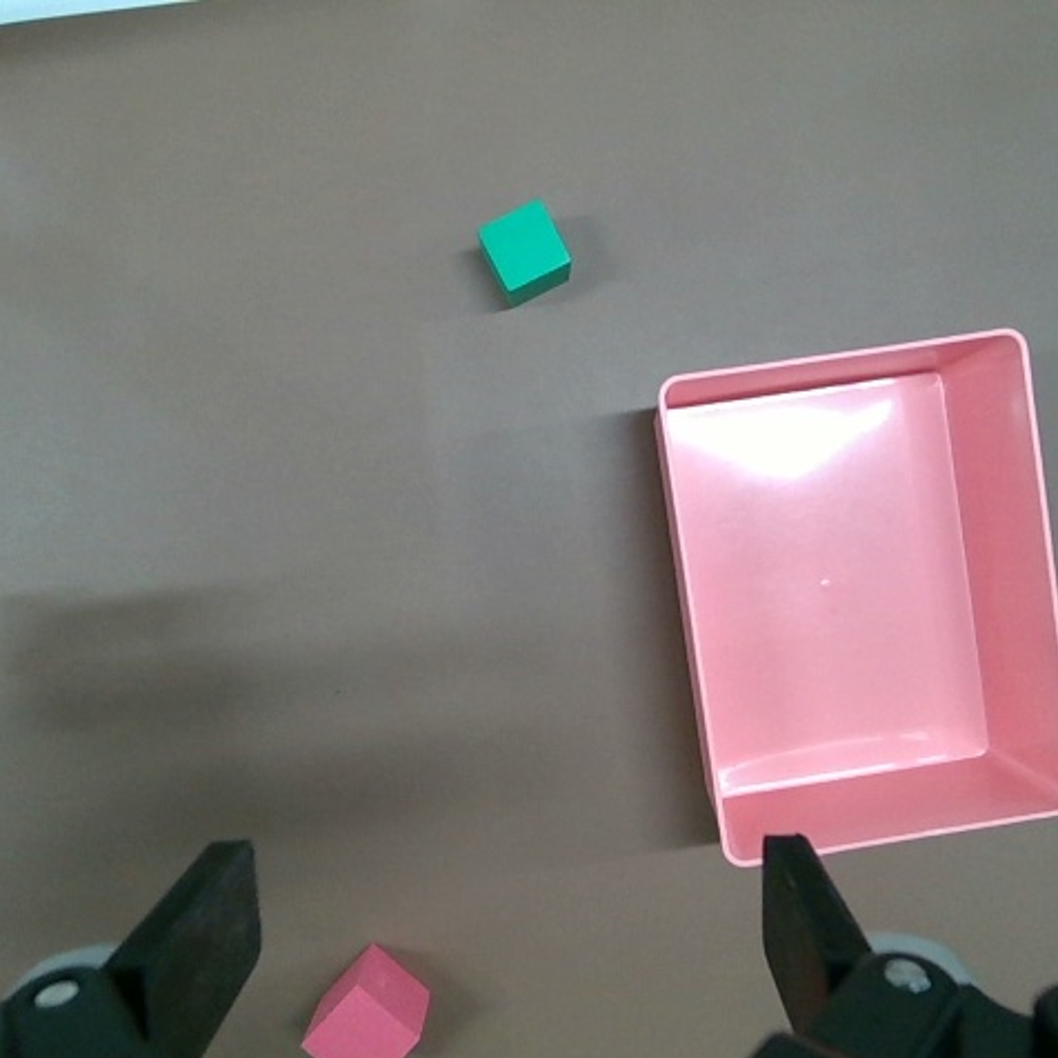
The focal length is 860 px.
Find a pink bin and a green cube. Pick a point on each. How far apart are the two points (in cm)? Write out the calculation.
Pink bin: pixel (856, 494), depth ≈ 65.0 cm
Green cube: pixel (525, 250), depth ≈ 59.2 cm
Offset across the image ≈ 29.8 cm
Depth offset = 65.0 − 59.2 = 5.8 cm
Total distance = √(offset across the image² + depth offset²) = √(29.8² + 5.8²) = 30.4 cm
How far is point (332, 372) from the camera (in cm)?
63.8
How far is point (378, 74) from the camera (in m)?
0.63
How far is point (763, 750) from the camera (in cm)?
65.7
